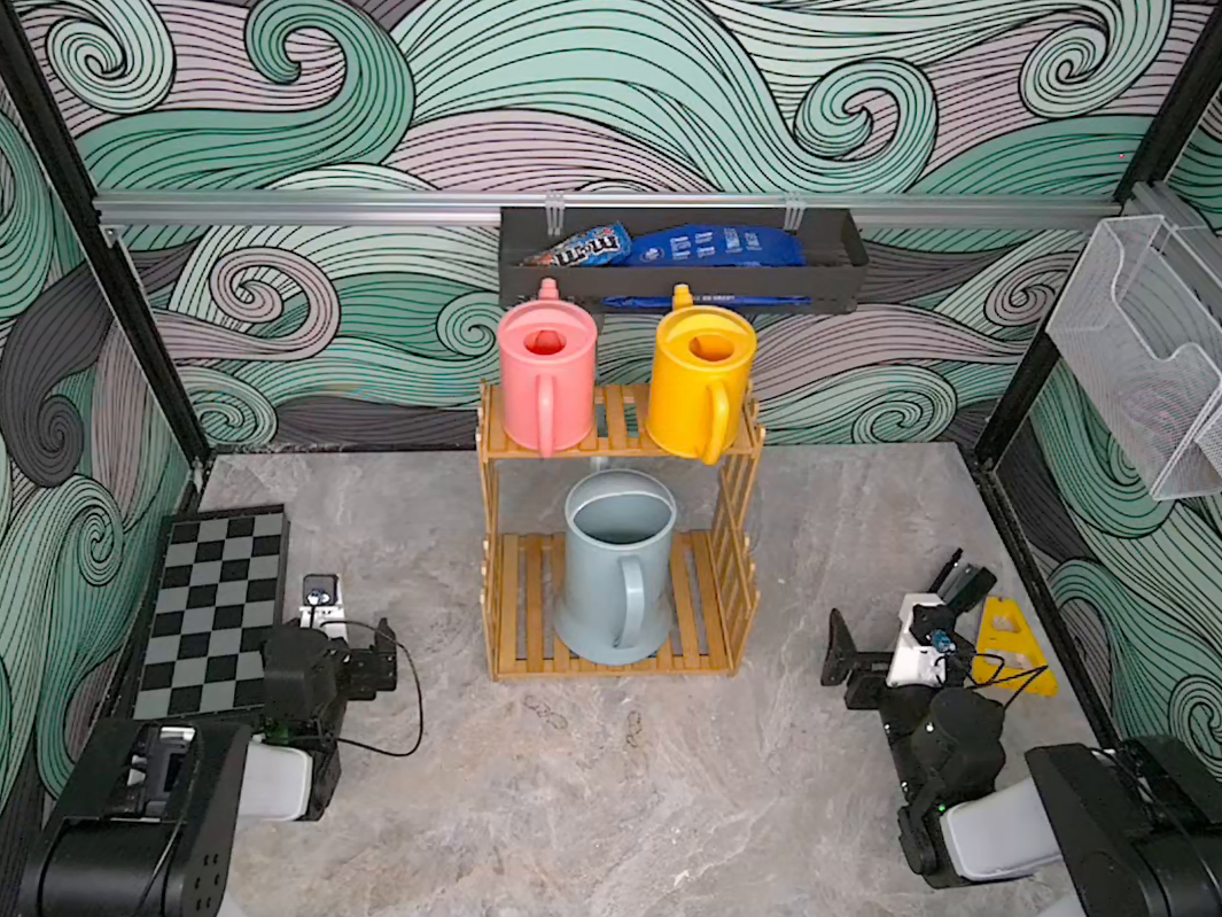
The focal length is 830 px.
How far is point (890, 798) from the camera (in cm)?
89.7
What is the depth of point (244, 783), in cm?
52.8
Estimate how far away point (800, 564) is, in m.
1.10
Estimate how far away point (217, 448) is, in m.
1.28
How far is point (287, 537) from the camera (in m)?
1.13
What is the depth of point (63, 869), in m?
0.46
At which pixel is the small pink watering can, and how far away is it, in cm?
(547, 351), 76.6 cm
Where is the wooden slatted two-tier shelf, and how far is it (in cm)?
(716, 584), 105.5 cm
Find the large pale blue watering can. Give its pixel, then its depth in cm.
(620, 534), 84.6 cm
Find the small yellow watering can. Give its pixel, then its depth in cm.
(700, 357), 75.9 cm
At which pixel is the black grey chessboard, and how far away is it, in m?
(223, 568), 1.054 m
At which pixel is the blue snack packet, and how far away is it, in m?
(778, 246), 0.940 m
